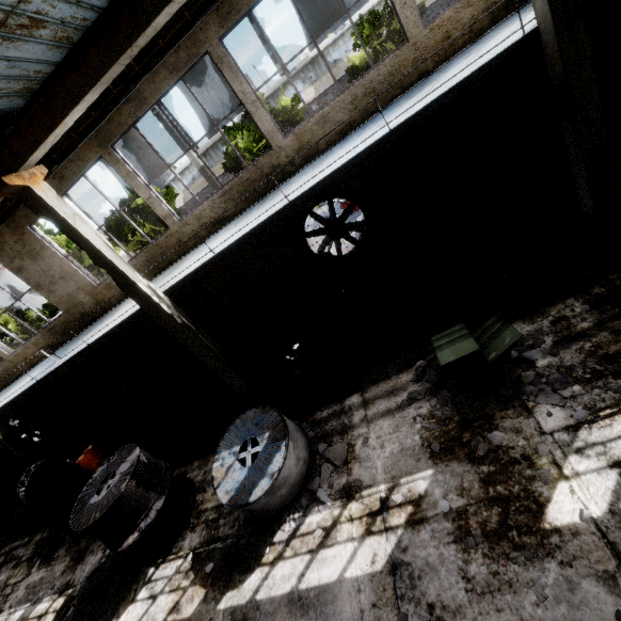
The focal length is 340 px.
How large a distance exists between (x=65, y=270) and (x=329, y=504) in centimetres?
1133

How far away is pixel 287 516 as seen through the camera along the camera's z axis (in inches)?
265

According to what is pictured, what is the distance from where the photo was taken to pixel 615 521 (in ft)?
13.4

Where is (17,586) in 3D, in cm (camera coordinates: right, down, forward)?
(-932, 877, 1064)

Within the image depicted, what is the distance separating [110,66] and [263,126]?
13.0 feet

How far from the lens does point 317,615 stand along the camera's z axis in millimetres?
5185

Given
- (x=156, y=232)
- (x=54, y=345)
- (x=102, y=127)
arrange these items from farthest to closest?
(x=156, y=232) → (x=54, y=345) → (x=102, y=127)

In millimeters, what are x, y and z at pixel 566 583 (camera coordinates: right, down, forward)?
(2961, 3166, 3950)

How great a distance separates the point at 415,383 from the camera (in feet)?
23.9

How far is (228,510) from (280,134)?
9540 mm

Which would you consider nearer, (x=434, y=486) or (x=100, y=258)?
(x=434, y=486)

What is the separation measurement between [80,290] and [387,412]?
11303 mm

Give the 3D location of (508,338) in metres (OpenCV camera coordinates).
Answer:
(3.42, 0.49, 5.93)

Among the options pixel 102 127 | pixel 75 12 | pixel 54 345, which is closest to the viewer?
pixel 75 12

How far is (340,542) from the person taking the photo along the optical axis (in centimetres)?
577

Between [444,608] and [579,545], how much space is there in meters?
1.85

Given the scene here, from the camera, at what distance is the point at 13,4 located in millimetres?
6039

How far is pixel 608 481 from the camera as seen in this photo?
4374 millimetres

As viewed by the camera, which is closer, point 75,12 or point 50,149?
point 75,12

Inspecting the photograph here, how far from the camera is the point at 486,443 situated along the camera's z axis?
18.3ft

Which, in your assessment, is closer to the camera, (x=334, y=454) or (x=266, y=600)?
(x=266, y=600)

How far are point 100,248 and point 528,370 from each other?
9.29m

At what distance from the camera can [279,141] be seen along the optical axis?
371 inches
